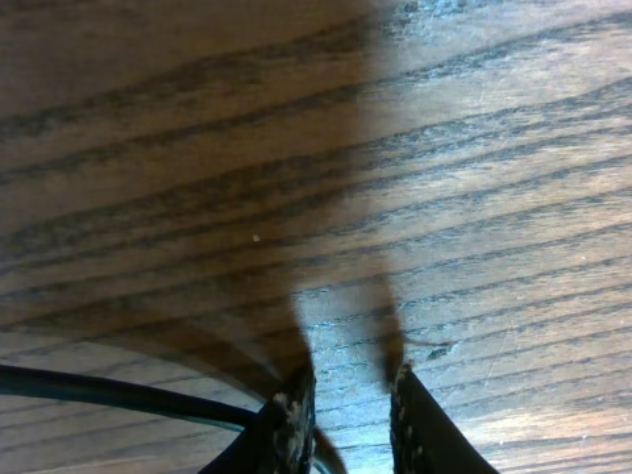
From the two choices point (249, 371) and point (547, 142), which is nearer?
point (547, 142)

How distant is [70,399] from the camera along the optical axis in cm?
9.3

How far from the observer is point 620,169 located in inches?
2.97

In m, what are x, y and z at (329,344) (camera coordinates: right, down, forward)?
(0.003, 0.023, 0.091)

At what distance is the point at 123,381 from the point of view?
0.09m

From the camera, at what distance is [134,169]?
0.242ft

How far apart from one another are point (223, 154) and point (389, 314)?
0.04 meters

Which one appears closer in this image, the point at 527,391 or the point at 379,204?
the point at 379,204

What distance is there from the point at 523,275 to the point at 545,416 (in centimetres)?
4.6

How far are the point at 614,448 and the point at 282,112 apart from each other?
127 mm

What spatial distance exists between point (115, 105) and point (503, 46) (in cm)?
6.2

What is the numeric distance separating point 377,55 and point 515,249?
0.05m

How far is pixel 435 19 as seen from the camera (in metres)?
0.06

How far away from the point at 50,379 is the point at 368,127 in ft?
0.27

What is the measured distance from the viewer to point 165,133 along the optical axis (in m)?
0.07

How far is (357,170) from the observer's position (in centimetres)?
7.5

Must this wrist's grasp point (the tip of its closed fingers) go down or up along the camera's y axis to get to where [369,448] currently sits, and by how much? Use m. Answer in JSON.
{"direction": "down", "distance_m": 0.019}

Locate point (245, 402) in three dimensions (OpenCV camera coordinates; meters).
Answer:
(-0.016, 0.037, 0.098)

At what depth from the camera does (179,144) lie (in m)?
0.07

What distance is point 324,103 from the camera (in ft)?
0.23

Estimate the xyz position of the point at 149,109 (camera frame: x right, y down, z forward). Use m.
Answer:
(-0.026, -0.020, 0.070)

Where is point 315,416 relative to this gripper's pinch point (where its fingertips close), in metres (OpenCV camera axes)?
(-0.008, 0.008, 0.006)

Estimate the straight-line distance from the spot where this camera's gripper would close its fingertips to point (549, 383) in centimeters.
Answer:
4.9

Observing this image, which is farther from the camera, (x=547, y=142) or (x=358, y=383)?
(x=358, y=383)

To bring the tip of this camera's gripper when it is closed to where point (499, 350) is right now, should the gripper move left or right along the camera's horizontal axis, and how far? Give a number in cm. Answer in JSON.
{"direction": "right", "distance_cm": 3.4}
